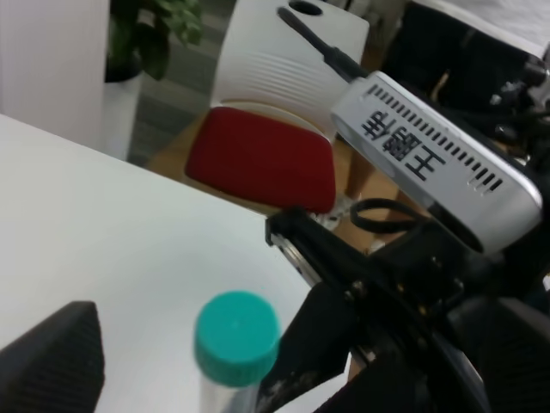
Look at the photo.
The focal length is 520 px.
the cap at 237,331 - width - 20mm
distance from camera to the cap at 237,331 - 126mm
